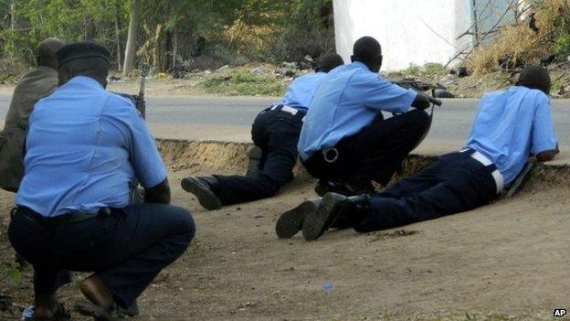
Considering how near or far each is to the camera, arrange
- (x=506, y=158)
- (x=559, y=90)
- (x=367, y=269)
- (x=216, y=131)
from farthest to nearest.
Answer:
1. (x=559, y=90)
2. (x=216, y=131)
3. (x=506, y=158)
4. (x=367, y=269)

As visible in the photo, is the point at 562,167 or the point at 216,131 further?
the point at 216,131

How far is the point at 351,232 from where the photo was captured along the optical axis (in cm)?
1179

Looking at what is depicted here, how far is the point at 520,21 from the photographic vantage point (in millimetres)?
31481

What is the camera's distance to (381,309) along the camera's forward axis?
8265mm

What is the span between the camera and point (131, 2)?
42998 mm

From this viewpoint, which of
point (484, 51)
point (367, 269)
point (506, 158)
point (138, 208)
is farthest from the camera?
point (484, 51)

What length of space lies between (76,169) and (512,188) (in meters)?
5.06

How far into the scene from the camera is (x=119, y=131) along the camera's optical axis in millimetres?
7695

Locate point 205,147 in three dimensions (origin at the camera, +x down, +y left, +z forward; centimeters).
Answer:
(-12, 77, 1733)

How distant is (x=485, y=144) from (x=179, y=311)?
141 inches

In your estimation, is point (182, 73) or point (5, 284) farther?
point (182, 73)

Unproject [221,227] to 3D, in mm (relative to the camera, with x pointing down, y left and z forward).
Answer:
(496, 472, 13316)

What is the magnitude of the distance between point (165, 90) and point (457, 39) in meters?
6.20

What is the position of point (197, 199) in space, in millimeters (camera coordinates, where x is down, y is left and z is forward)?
(329, 730, 14973)

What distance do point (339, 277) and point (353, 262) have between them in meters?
0.60

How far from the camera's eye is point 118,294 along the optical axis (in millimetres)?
7881

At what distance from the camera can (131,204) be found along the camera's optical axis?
804 centimetres

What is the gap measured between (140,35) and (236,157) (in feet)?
102

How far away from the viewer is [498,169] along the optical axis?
11.9 meters

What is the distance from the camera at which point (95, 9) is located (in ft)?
149

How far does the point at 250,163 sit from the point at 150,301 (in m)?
6.00

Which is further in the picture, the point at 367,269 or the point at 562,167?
the point at 562,167
